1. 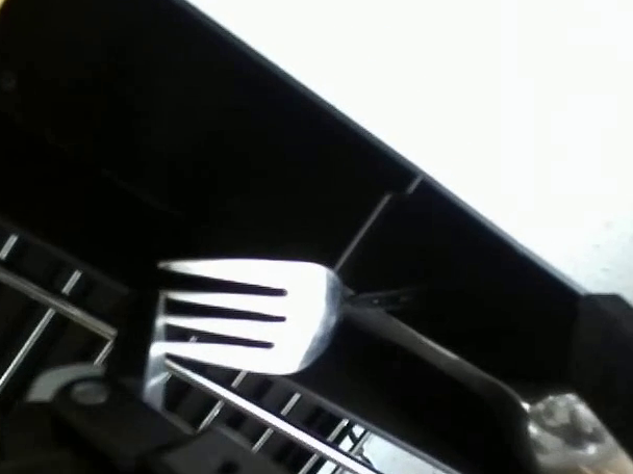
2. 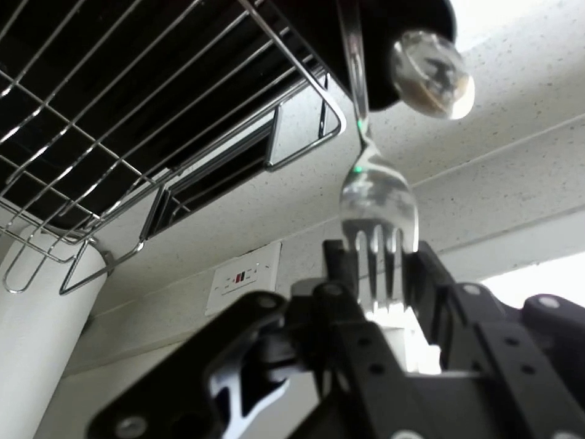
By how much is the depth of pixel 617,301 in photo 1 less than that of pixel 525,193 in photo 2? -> 26.7 cm.
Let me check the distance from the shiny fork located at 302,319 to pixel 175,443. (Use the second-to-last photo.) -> 8.5 cm.
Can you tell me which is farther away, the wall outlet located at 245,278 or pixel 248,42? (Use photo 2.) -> The wall outlet located at 245,278.
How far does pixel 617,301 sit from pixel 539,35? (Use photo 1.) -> 26.0 cm.
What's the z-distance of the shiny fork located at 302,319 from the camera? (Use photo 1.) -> 17.8 cm.
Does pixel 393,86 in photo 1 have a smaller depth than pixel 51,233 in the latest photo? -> Yes.
